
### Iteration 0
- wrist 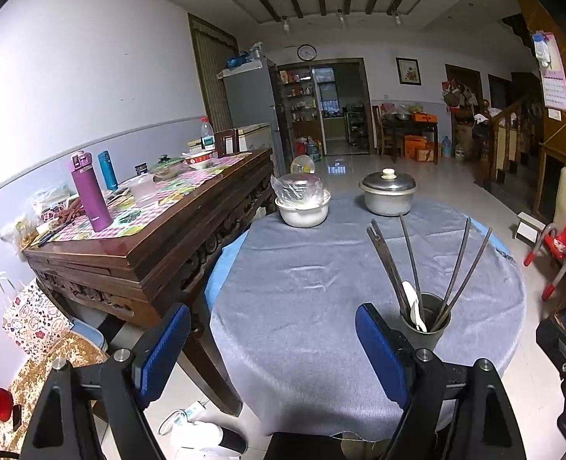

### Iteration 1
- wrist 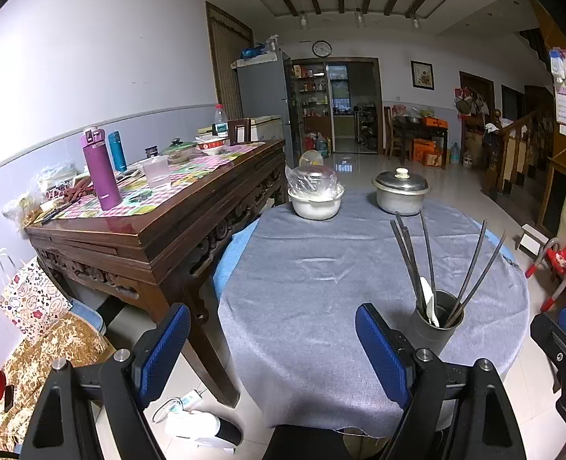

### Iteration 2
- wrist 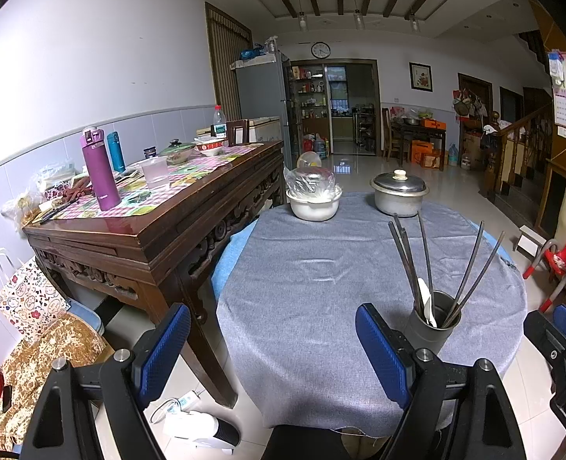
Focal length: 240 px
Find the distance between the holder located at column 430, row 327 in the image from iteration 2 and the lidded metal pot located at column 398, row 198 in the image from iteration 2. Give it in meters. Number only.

0.539

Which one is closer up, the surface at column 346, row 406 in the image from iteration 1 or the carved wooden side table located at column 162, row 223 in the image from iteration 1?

surface at column 346, row 406 in the image from iteration 1

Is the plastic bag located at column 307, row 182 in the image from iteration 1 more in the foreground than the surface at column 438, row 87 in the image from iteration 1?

Yes

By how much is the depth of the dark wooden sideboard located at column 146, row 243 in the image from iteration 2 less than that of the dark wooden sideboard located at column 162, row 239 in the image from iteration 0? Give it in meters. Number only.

0.075

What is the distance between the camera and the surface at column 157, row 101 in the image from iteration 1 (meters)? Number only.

1.488

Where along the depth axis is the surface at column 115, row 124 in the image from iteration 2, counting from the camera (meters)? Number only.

1.152

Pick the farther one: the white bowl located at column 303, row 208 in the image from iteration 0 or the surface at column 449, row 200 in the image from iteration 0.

surface at column 449, row 200 in the image from iteration 0

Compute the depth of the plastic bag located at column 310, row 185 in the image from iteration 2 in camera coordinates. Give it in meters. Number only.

0.706

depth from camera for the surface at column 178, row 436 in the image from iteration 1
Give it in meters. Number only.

0.483

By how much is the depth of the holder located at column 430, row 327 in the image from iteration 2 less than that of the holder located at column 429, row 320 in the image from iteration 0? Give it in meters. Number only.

0.046

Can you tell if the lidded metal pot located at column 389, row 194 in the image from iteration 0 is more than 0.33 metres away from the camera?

Yes

